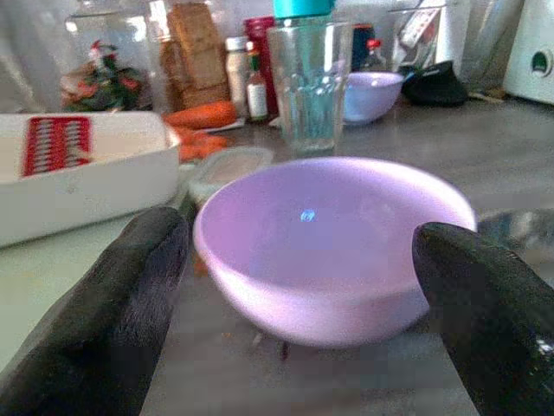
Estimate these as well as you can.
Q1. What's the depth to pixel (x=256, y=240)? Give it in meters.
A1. 0.219 meters, roughly.

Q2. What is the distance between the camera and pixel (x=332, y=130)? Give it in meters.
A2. I'd estimate 0.378 meters.

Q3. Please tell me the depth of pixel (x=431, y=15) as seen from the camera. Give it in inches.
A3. Around 23.5 inches.

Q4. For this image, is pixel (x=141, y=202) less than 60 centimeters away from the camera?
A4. yes

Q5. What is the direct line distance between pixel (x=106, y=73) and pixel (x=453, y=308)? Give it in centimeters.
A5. I get 59.5 centimeters.

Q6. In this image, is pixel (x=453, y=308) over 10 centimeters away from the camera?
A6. no

